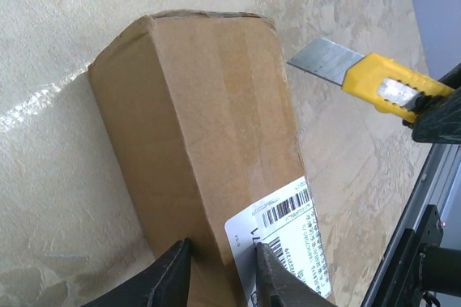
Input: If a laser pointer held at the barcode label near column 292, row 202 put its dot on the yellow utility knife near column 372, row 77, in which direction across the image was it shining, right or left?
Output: right
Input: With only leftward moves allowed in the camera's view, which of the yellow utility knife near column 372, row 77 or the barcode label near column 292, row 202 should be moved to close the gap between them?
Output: the yellow utility knife
